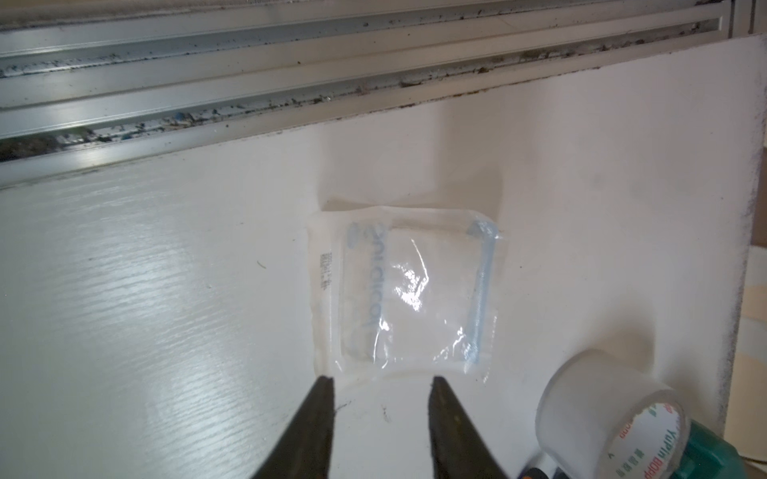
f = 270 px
| jaw tip to the tape roll located at column 611, row 418 distance | 0.179 m |
